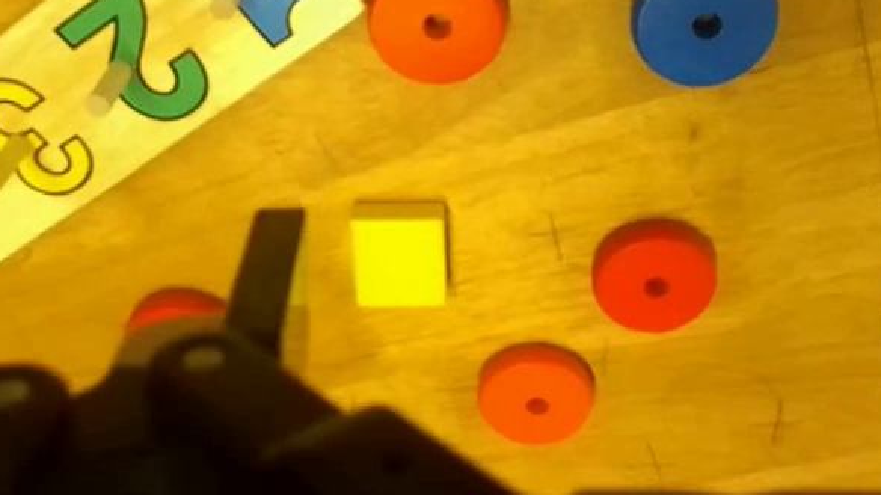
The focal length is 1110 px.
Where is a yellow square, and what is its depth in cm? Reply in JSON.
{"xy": [399, 257], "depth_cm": 33.3}
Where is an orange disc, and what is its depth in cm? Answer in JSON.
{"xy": [536, 394], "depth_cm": 35.7}
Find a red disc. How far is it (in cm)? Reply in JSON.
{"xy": [655, 275], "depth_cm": 33.1}
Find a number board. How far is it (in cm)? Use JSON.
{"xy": [47, 100], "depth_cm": 31.3}
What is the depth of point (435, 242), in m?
0.329
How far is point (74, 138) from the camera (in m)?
0.319
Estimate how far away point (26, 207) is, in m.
0.333
